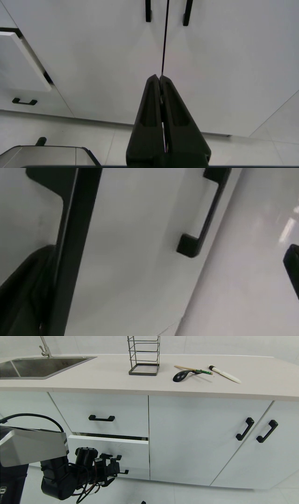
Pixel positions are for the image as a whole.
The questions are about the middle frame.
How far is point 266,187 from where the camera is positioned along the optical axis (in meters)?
0.447

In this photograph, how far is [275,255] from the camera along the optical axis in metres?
0.450

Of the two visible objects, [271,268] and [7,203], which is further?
[271,268]

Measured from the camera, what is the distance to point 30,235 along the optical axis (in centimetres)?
12.7

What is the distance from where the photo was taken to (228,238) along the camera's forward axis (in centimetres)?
48.3

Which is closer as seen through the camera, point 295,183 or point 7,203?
point 7,203

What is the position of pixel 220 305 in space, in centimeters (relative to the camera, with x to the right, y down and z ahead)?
(12.1, 9.2, 50.3)

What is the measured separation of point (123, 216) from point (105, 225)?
19 millimetres

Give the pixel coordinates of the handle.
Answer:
[59,244]

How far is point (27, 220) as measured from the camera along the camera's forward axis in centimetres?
12.3

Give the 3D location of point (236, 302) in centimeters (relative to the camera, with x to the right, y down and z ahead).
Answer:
(14.4, 8.5, 48.9)

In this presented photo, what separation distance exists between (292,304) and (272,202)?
15.6 cm

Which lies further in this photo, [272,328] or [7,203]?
[272,328]

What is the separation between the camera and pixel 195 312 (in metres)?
0.528

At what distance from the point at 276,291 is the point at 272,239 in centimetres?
8.0

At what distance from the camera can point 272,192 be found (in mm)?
443

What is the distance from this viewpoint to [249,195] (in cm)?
46.1

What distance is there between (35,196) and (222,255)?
405 mm
